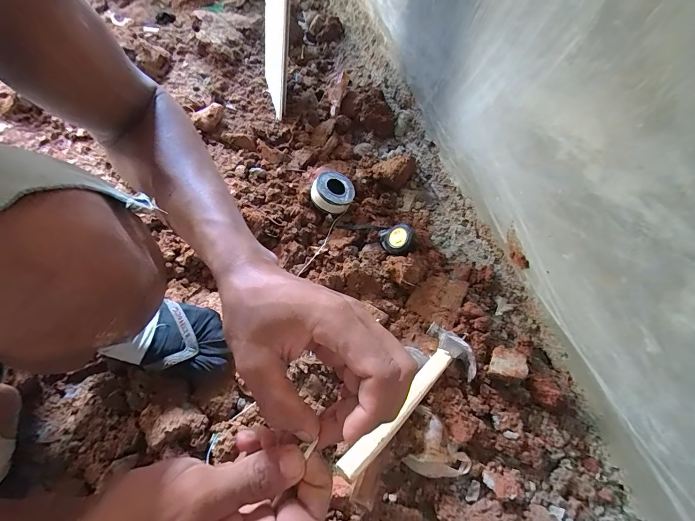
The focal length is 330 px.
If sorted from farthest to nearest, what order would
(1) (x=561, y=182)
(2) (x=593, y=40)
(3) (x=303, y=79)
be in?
(3) (x=303, y=79) > (1) (x=561, y=182) > (2) (x=593, y=40)

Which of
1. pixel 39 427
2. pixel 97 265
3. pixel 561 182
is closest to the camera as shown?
pixel 97 265

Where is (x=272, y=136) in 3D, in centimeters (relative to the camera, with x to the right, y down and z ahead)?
(-18.2, -30.2, 80.1)

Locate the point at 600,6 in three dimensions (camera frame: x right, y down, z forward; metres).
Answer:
(0.271, -0.273, 0.353)

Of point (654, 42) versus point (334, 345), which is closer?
point (334, 345)

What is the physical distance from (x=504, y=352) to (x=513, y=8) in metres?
0.49

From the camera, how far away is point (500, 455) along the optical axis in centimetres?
49.3

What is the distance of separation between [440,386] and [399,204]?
1.287 feet

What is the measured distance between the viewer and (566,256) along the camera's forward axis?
1.530 feet

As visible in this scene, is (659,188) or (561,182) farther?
(561,182)

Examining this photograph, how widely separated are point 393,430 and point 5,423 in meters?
0.53

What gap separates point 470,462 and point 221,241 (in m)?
0.49

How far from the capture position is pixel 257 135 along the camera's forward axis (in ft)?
2.61

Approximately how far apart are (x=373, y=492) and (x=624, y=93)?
53.9 centimetres

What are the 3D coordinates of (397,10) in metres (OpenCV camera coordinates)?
(0.113, -0.571, 0.752)

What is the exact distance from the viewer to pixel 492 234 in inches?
24.13

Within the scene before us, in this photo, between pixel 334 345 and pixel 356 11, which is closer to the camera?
pixel 334 345

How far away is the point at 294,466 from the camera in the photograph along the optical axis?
204 mm

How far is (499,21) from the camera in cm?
48.2

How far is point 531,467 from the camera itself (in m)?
0.48

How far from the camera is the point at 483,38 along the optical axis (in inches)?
20.44

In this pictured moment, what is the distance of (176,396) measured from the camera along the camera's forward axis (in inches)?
19.74

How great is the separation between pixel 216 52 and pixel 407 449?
3.526ft
